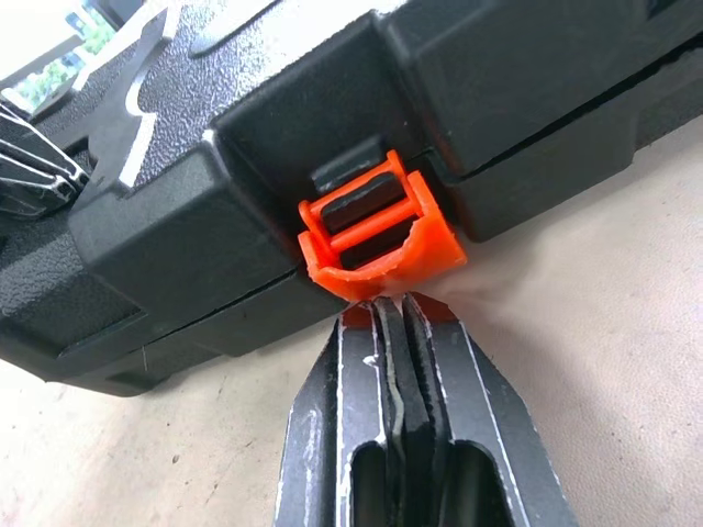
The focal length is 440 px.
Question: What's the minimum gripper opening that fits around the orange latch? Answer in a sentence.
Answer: The width across the orange latch works out to 27 mm.

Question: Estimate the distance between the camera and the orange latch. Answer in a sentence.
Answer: The orange latch sits 80 mm from the camera.

